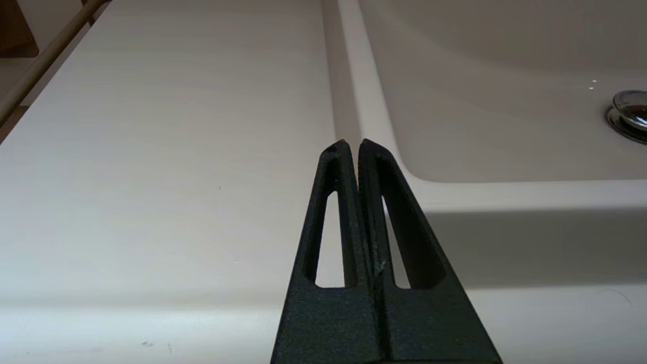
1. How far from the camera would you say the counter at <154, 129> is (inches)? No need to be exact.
12in
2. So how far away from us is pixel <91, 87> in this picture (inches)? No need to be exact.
13in
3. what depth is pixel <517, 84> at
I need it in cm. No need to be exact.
47cm
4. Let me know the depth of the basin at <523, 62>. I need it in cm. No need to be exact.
47cm
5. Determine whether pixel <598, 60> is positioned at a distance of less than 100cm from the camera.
yep
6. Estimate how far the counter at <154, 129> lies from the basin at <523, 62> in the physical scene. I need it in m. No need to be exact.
0.39m
